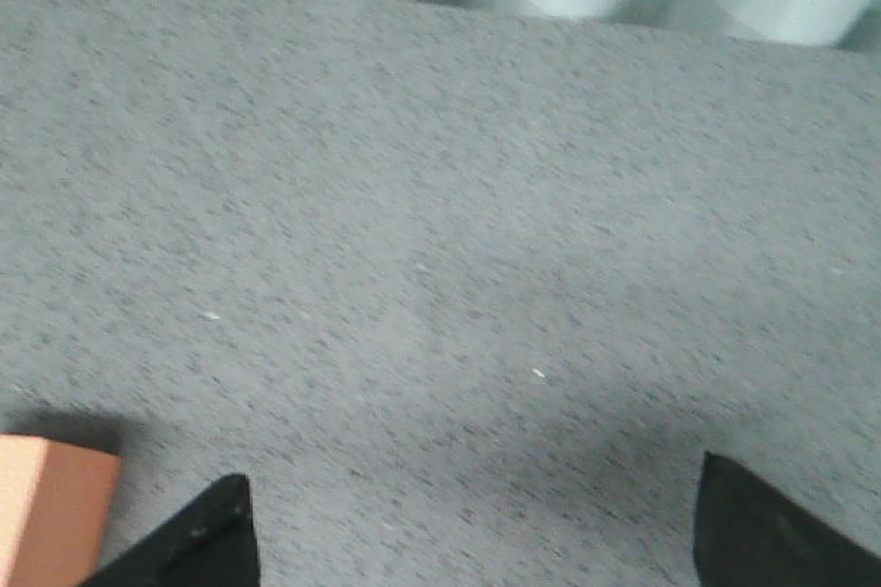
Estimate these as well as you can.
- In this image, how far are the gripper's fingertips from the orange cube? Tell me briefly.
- Distance from the fingertips to the orange cube: 225mm.
